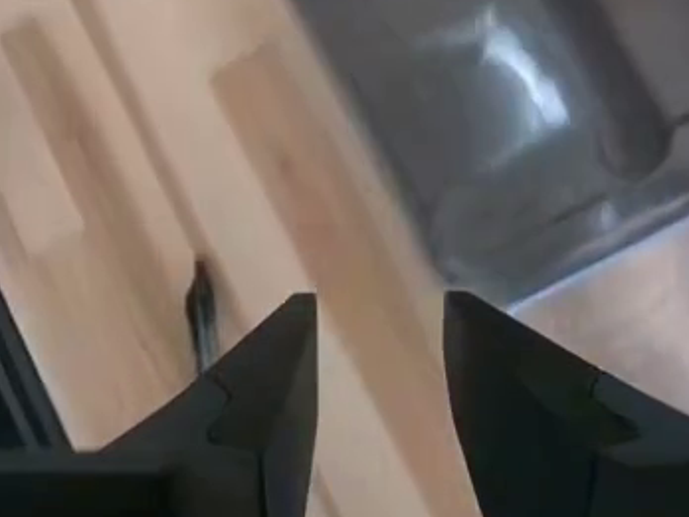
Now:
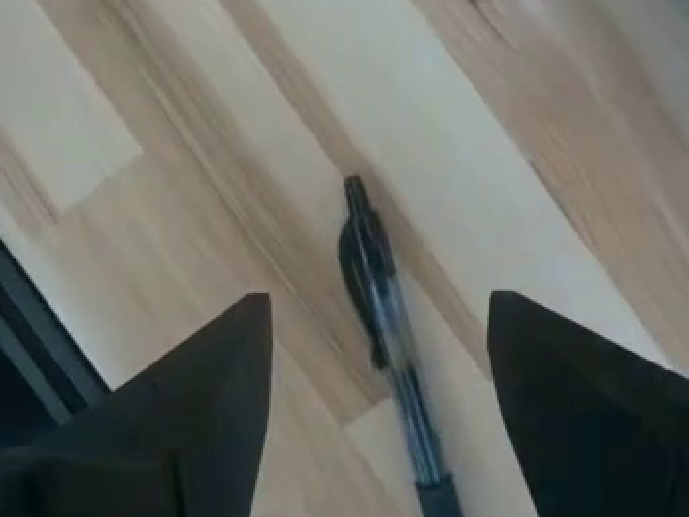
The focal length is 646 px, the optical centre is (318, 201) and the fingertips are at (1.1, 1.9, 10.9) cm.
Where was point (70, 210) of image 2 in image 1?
[35, 258]
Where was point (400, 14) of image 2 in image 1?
[240, 166]
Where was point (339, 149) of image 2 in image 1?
[195, 239]
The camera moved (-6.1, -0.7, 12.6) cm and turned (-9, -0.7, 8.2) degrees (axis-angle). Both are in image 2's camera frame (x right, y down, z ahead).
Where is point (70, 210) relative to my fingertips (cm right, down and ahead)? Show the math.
In image 1: (35, 258)
Lens distortion: small, but the shift is too small to rely on once the turn is undone
Depth ≈ 19.3 cm
Right of the camera = (x − centre x) × depth ÷ focal length = (70 − 318) × 19.3 ÷ 646 = -7.4 cm
Down from the camera = (y − centre y) × depth ÷ focal length = (210 − 201) × 19.3 ÷ 646 = 0.3 cm
Offset = (right, down, depth) − fingertips = (-7.4, 0.3, 19.3) − (1.1, 1.9, 10.9) = (-8.5, -1.6, 8.4) cm
Is that point where the fingertips would close? no
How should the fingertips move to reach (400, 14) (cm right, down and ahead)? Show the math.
In image 1: (240, 166)
Lens distortion: small
Corrected for the turn = (240, 166) rotated by (9, 0.7, -8.2) degrees = (235, 74)
Disparity in x = 235 − 400 = -165 px
Pixels from centre = 235 − 318 = -83 px
Depth = (focal length × move right − pixels from centre × move ahead) ÷ disparity = (646 × (-6.1) − (-83) × 12.6) ÷ (-165) = (-3940.6 − (-1045.8)) ÷ (-165) = -2894.8 ÷ (-165) = 17.5 cm
Right of the camera = (x − centre x) × depth ÷ focal length = (400 − 318) × 17.5 ÷ 646 = 2.2 cm
Down from the camera = (y − centre y) × depth ÷ focal length = (14 − 201) × 17.5 ÷ 646 = -5.1 cm
Offset = (right, down, depth) − fingertips = (2.2, -5.1, 17.5) − (1.1, 1.9, 10.9) = (1.1, -7.0, 6.6) cm
Is that point where the fingertips would close? no
